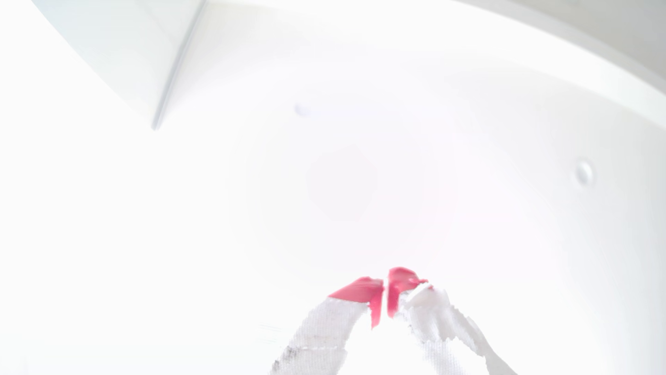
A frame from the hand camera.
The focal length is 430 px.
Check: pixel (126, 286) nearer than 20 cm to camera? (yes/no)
no

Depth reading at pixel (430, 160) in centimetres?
39.6 cm

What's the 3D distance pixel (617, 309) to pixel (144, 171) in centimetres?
53.7 cm

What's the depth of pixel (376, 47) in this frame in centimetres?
40.2 cm

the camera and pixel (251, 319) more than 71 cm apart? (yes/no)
no

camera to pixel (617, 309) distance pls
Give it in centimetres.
38.7 cm

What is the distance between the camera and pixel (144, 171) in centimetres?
37.7 cm

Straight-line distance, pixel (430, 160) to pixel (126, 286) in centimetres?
32.5 cm

